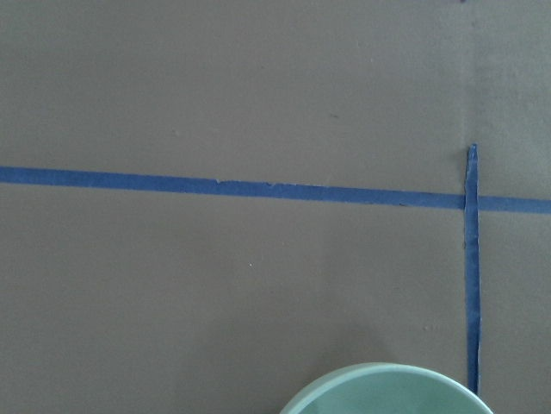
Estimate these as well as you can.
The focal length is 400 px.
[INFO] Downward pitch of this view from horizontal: 80°
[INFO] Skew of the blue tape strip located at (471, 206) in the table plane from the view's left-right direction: 87°
